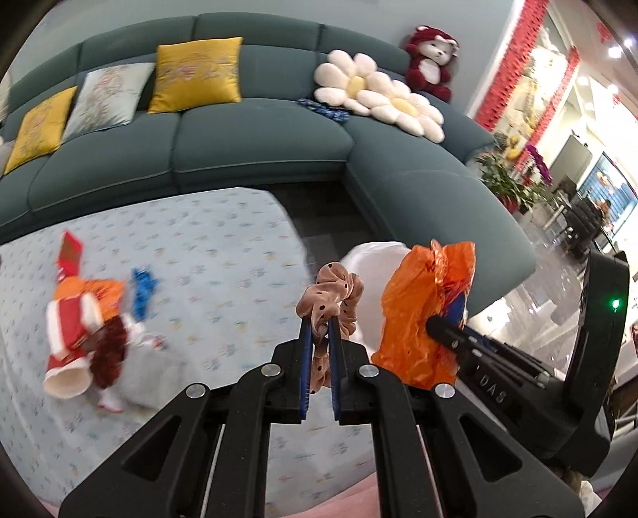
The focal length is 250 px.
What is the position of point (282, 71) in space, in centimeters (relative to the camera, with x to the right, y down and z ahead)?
(-19.9, -100.0, 101.6)

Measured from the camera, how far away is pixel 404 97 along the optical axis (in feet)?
3.87

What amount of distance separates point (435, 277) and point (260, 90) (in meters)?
1.27

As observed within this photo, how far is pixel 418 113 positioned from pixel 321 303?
1.46 m

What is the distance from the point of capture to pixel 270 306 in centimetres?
35.0

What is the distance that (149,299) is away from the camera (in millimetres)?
301

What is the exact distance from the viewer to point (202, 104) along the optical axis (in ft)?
2.76

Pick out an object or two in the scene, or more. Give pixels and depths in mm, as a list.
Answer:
- blue scrap [142,289]: 292 mm
- tabletop [223,247]: 393 mm
- spotted brown scrunchie [333,297]: 134 mm

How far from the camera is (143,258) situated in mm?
338

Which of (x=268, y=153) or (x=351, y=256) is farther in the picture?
(x=268, y=153)

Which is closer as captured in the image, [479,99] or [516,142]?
[479,99]

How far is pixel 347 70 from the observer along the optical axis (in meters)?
1.08

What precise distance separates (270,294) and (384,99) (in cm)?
130.3

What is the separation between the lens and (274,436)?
23.8 cm

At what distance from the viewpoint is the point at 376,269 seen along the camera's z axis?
46.8cm

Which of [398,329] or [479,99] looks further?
[479,99]

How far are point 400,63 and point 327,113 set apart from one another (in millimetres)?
913

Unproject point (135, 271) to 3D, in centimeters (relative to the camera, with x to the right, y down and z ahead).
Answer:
(-28.6, 2.0, 30.2)
